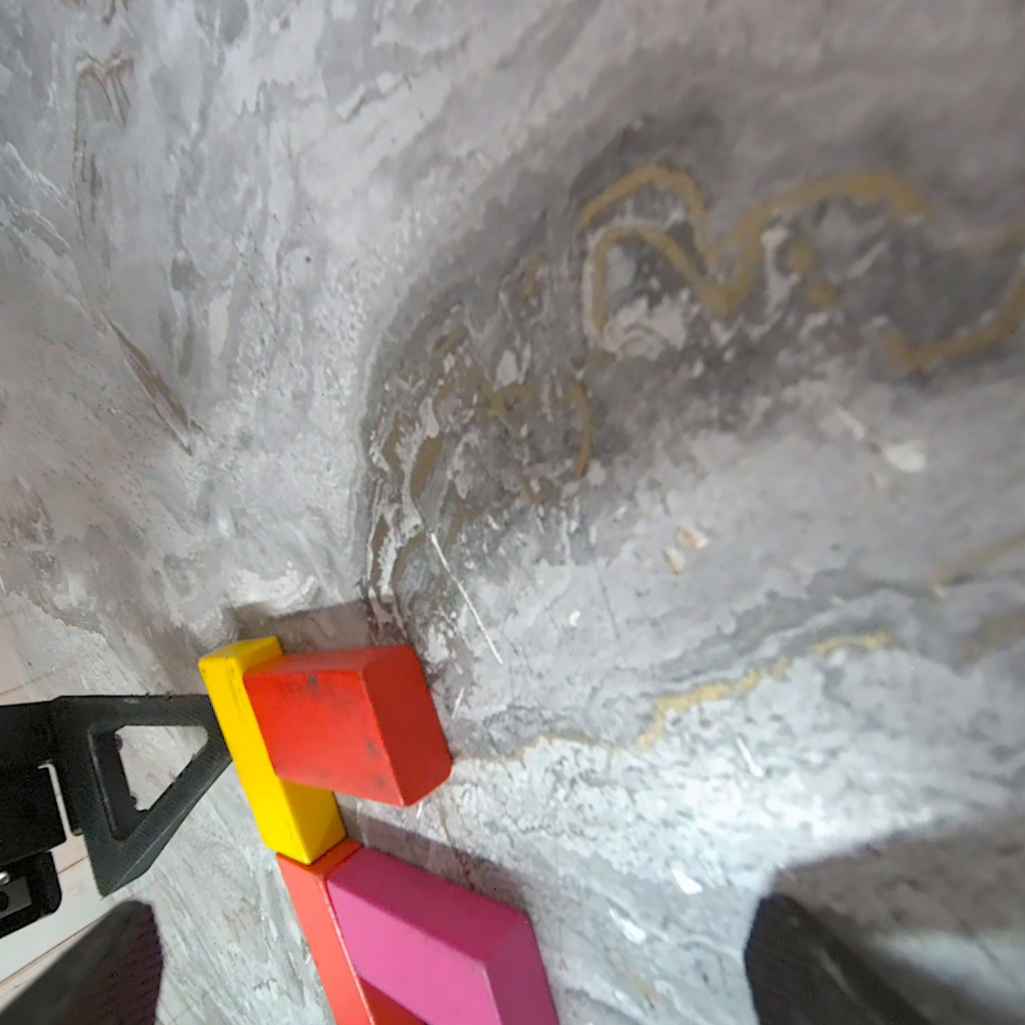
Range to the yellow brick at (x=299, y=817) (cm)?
Somewhere near 18.1 centimetres.
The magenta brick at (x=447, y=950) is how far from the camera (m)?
Depth: 0.139 metres.
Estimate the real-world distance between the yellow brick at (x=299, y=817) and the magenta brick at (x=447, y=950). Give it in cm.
Roughly 6.1 centimetres.
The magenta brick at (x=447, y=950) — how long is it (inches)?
Estimated 2.6 inches.
